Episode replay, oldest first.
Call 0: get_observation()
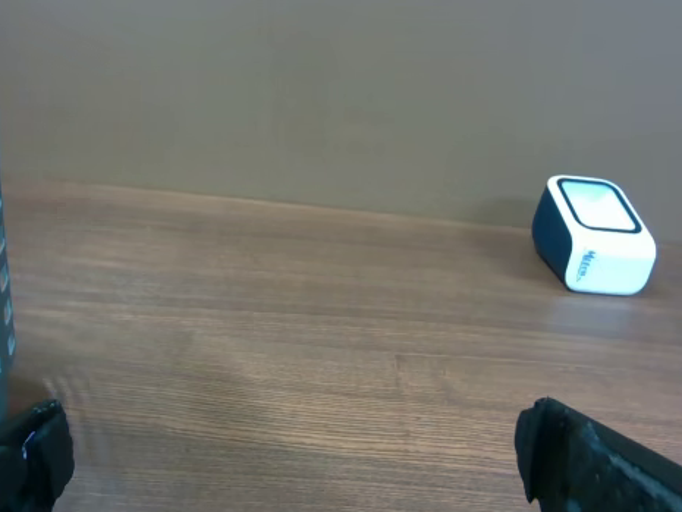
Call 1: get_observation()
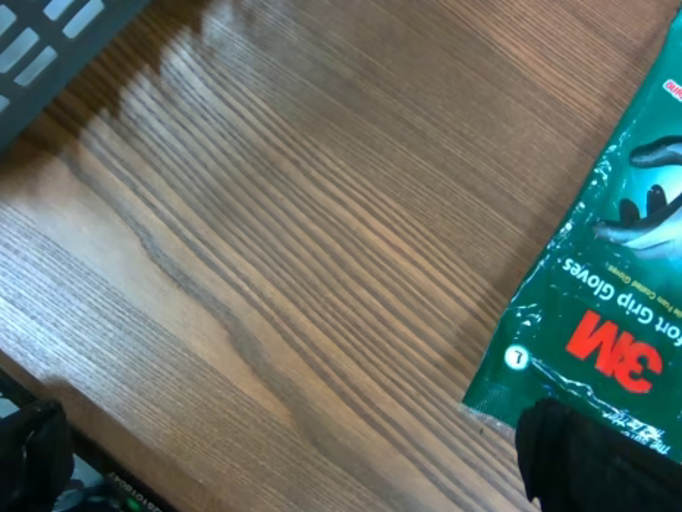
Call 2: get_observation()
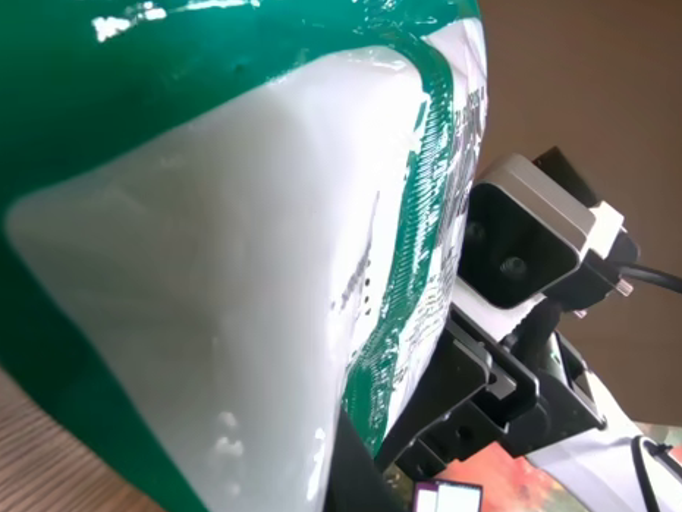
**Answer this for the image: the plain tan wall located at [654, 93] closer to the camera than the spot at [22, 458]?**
nope

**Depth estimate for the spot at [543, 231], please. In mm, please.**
I'd estimate 165 millimeters.

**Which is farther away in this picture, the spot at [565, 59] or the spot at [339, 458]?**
Farther: the spot at [565, 59]

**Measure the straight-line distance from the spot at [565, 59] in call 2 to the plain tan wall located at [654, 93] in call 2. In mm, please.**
Roughly 152 millimeters.

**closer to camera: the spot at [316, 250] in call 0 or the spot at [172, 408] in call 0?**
The spot at [172, 408] in call 0 is closer.

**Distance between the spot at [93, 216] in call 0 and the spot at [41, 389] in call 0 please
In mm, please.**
Straight line: 271 millimeters.

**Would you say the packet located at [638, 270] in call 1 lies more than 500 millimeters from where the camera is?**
nope

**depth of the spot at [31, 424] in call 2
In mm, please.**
The spot at [31, 424] in call 2 sits about 247 millimeters away.

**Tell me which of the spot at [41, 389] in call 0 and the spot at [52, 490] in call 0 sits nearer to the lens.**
the spot at [52, 490] in call 0

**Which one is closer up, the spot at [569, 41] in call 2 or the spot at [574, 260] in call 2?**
The spot at [574, 260] in call 2 is the nearer one.

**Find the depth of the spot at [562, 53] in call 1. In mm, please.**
I'd estimate 319 millimeters.

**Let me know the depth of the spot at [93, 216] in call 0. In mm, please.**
526 millimeters or so.

